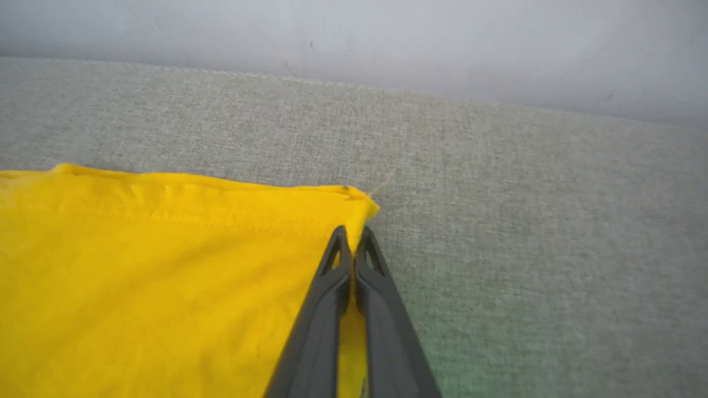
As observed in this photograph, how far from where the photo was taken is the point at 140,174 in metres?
0.148

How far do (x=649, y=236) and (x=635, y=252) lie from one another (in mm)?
15

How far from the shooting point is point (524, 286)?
12.8 cm

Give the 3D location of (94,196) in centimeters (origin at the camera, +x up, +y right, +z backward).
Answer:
(0.1, -13.4, -13.9)

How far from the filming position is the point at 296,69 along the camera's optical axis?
0.251 metres

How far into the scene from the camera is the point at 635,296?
0.128m

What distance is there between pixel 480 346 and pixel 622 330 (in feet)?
0.237

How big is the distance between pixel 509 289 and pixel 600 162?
0.100m

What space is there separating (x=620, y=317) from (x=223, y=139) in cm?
22.3

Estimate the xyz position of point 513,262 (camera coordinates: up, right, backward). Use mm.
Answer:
(-32, 80, -132)

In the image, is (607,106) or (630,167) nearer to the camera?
(630,167)

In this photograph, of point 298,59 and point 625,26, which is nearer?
point 625,26

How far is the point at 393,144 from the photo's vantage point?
15.3 cm

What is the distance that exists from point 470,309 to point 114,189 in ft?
0.624

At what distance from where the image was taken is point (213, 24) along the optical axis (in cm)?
21.4

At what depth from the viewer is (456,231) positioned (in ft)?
0.438

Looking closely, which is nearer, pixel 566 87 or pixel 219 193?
pixel 219 193

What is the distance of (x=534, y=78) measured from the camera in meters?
0.219

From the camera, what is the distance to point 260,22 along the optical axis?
8.19 inches

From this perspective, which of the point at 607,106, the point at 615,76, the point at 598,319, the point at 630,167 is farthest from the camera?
the point at 607,106

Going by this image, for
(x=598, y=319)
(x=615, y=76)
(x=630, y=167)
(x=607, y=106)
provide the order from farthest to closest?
(x=607, y=106) > (x=615, y=76) > (x=630, y=167) > (x=598, y=319)

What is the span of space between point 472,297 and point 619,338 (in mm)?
73

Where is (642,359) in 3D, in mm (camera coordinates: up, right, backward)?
(-75, 136, -117)
